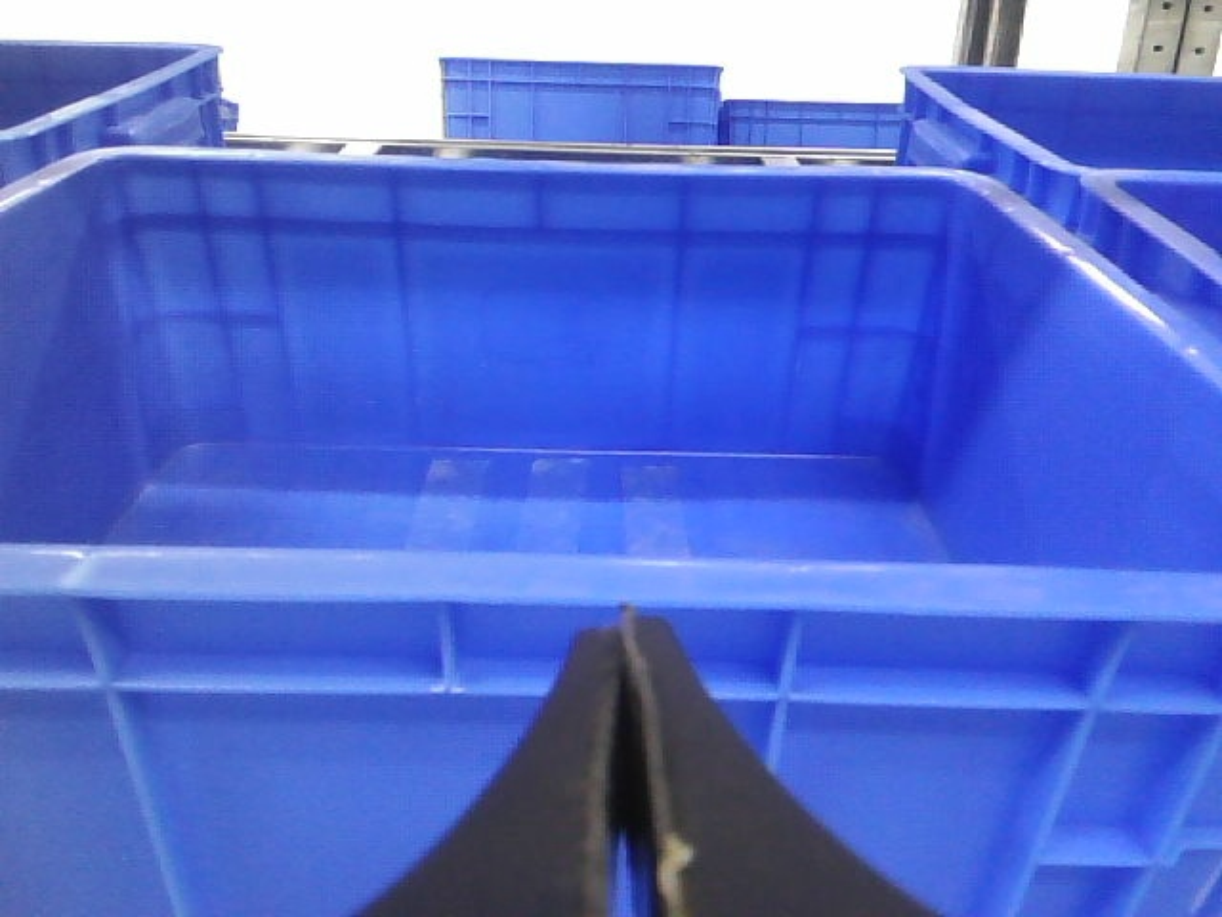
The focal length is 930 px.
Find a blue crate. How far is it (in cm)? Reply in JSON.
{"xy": [499, 100], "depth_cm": 122.9}
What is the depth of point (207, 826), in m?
0.215
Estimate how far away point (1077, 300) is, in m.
0.329
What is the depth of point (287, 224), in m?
0.441
